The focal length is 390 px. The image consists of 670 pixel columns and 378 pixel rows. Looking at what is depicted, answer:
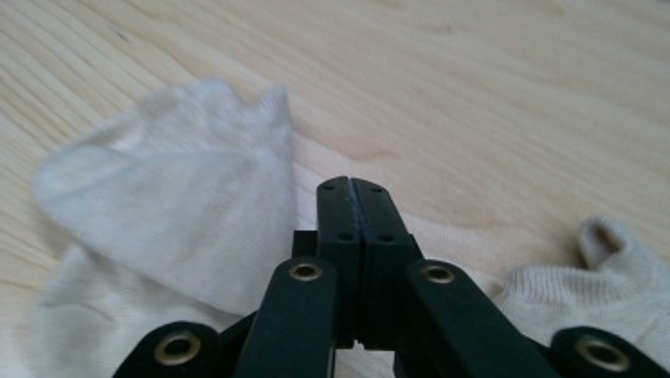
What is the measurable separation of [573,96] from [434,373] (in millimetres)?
185

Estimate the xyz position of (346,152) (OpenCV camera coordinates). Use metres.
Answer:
(0.005, -0.015, 0.160)

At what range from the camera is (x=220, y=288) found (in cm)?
10.5

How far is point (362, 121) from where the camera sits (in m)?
0.170

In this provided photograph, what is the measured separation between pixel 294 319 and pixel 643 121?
21.2 cm

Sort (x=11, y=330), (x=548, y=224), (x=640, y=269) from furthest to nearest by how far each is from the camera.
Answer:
1. (x=548, y=224)
2. (x=640, y=269)
3. (x=11, y=330)

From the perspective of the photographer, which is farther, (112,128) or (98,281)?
(112,128)

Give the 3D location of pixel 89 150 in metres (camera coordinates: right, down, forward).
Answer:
(-0.092, -0.014, 0.141)

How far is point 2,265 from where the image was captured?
11.8 centimetres

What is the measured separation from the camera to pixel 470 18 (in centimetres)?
22.2

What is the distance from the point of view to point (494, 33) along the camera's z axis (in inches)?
8.57

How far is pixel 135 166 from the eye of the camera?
0.425 feet

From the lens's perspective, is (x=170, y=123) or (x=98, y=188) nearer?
(x=98, y=188)

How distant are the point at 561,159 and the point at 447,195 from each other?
0.059 meters

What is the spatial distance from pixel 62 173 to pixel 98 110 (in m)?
0.034

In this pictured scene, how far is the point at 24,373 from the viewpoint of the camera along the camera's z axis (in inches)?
4.07

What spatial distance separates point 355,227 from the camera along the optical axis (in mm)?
85

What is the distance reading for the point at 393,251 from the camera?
78 millimetres

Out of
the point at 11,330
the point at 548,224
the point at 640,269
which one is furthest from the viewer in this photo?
the point at 548,224

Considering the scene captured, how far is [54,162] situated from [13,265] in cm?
3.9

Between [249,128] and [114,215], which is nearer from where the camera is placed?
[114,215]

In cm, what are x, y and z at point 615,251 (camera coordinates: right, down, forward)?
(9.8, 2.2, 14.1)

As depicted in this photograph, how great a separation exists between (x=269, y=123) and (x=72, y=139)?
0.076 meters
